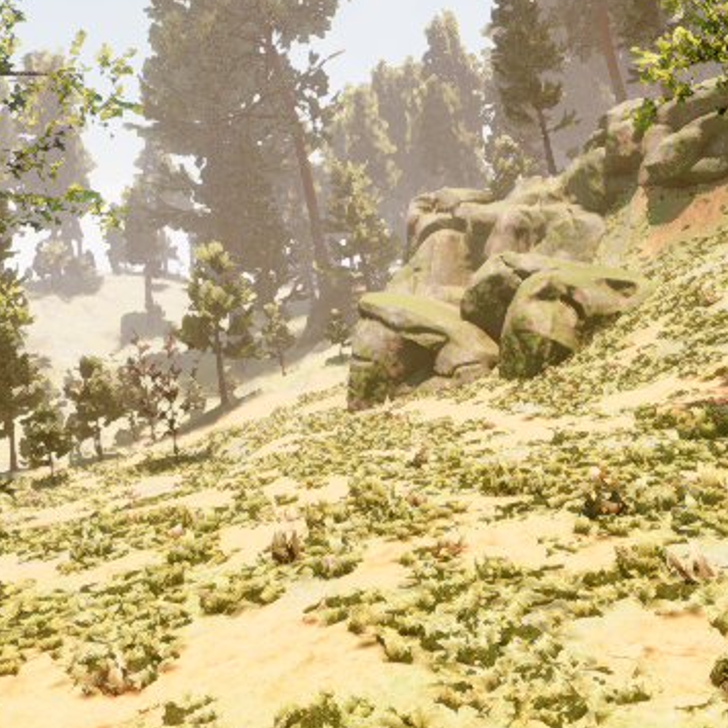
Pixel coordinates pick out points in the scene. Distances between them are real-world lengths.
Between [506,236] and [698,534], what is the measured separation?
101 ft

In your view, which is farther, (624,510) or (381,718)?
(624,510)

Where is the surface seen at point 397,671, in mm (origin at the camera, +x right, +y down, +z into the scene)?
(280, 2588, 5994)

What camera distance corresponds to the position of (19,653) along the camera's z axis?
7.67 m

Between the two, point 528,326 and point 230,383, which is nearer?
point 528,326

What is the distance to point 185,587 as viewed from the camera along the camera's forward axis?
9306 millimetres

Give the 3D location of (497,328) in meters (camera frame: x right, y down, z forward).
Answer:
(5.70, -1.67, 28.13)

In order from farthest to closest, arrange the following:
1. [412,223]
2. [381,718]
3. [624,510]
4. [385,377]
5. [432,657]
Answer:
[412,223], [385,377], [624,510], [432,657], [381,718]

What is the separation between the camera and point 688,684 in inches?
201

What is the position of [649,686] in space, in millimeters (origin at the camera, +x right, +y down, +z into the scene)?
(2072, 2303, 5166)

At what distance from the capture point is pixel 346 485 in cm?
1455

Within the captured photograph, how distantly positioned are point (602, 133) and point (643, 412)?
23972 mm

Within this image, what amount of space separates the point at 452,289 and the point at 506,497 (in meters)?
21.5

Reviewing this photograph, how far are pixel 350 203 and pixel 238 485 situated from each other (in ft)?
159

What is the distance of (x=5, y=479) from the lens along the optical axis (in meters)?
36.2

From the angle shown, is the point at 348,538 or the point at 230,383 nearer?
the point at 348,538

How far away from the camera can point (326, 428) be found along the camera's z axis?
25352mm

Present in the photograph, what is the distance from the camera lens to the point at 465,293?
28414 mm

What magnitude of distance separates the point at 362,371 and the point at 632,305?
1115 centimetres

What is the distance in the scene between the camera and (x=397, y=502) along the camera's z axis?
469 inches

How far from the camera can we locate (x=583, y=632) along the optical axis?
20.0 feet

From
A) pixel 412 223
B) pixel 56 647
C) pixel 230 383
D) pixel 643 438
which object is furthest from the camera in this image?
pixel 230 383

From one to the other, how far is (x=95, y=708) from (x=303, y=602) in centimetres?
246
